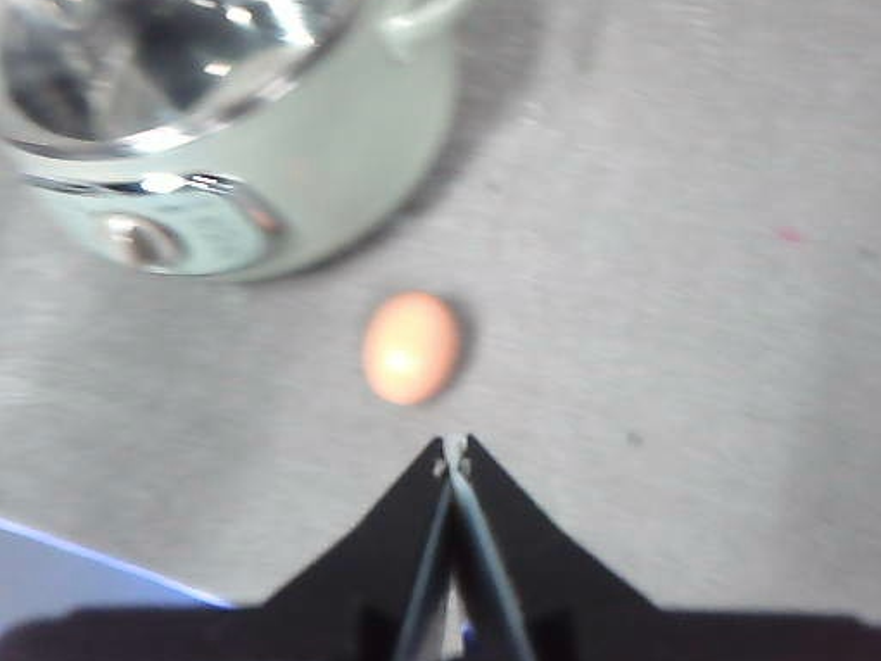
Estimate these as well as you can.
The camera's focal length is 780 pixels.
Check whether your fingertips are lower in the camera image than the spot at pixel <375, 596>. No
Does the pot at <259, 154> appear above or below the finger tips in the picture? Above
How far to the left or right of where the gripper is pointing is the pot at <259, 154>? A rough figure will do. Left by 0.09 meters
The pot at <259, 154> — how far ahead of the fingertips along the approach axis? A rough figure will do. 0.23 meters
